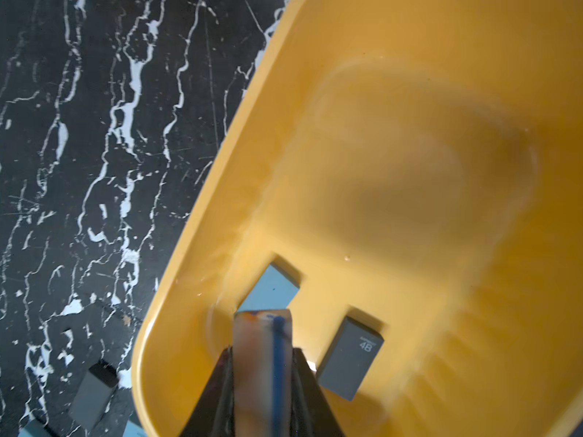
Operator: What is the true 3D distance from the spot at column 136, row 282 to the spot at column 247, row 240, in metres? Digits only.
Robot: 0.10
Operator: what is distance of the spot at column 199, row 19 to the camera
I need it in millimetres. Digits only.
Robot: 165
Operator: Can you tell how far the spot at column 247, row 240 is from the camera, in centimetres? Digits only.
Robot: 17
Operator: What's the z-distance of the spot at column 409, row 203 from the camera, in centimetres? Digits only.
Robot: 16
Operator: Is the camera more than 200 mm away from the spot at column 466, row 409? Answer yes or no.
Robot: no
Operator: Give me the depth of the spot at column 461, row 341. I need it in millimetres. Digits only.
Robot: 150
